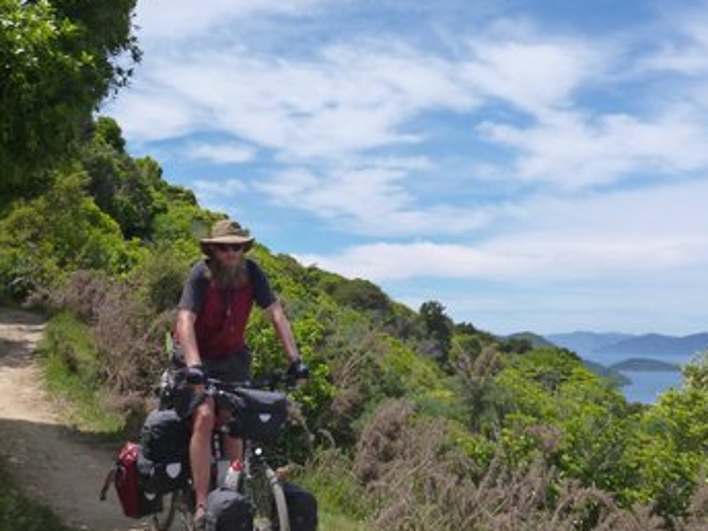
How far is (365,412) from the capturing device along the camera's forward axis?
1291 centimetres

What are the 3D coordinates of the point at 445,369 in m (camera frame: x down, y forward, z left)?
(3.07, 26.17, -2.73)

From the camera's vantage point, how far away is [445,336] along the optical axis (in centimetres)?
5425

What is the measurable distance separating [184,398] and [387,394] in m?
7.30

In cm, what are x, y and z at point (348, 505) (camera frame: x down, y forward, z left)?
(274, 1020, 6)

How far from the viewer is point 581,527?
13.2 meters

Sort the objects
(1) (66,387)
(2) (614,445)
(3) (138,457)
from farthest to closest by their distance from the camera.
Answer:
(1) (66,387) > (2) (614,445) > (3) (138,457)

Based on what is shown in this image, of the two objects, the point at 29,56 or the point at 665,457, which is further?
the point at 665,457

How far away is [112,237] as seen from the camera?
34.8 meters

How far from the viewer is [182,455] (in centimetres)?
707

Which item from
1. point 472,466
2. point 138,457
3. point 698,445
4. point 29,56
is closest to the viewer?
point 138,457

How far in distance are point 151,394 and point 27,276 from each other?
727 inches

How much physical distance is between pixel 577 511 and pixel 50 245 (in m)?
24.8

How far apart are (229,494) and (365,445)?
5600 millimetres

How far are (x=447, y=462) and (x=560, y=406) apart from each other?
333 cm

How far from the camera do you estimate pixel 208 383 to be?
6262 mm

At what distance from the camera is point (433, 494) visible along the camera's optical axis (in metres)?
9.94

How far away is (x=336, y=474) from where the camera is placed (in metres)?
10.9

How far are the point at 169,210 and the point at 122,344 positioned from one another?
33880 millimetres

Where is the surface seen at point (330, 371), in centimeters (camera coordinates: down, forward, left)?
(156, 1303, 36)

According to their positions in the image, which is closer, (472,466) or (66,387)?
(472,466)

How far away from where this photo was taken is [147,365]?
51.6 feet

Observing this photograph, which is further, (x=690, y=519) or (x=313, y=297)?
(x=313, y=297)
